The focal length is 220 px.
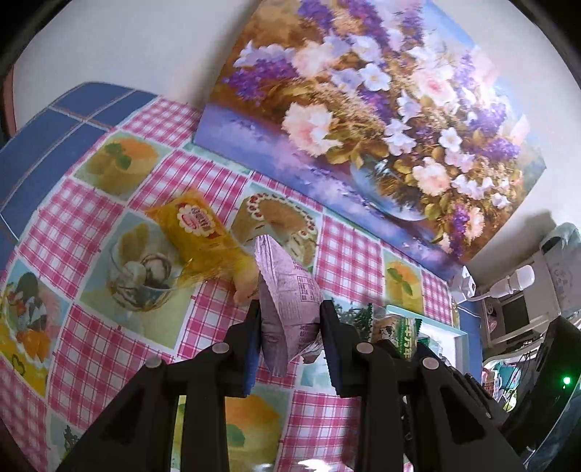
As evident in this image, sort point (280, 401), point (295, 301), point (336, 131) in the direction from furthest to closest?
point (336, 131) > point (280, 401) > point (295, 301)

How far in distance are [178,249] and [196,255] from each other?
0.030m

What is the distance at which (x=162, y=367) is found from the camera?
61mm

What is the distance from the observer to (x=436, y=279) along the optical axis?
1.387ft

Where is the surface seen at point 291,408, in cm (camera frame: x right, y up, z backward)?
(0.2, -16.7, -19.0)

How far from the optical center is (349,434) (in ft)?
0.638

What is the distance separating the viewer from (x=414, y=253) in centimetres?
39.5

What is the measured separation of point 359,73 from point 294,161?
16.2 centimetres

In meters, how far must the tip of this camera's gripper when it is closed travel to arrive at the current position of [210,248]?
0.099

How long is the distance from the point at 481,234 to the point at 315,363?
427 millimetres

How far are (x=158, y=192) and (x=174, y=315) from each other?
0.153 metres

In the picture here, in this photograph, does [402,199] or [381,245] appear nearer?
[402,199]

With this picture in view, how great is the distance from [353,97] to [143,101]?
0.386 metres

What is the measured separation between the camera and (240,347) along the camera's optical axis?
7.8 cm

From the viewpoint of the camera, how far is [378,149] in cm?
27.9

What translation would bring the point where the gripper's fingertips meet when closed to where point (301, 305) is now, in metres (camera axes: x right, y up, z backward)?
(0.006, 0.007, 0.024)

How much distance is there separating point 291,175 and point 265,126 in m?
0.085

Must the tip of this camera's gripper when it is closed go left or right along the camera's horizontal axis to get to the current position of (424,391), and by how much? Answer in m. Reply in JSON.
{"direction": "right", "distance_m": 0.044}

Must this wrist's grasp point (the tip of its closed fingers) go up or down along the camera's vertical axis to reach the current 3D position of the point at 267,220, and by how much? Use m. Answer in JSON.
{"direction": "up", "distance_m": 0.072}

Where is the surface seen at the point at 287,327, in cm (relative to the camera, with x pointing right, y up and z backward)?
(-0.1, -3.5, -9.7)

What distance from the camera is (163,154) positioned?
0.264m

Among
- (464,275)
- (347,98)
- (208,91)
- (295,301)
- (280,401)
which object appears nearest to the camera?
(295,301)

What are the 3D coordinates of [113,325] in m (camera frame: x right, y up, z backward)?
(-0.167, -0.072, -0.153)

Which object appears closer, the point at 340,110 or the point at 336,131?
the point at 340,110

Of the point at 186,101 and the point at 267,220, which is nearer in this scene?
the point at 267,220

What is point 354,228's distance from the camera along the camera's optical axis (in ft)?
1.190

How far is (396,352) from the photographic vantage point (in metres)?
0.137
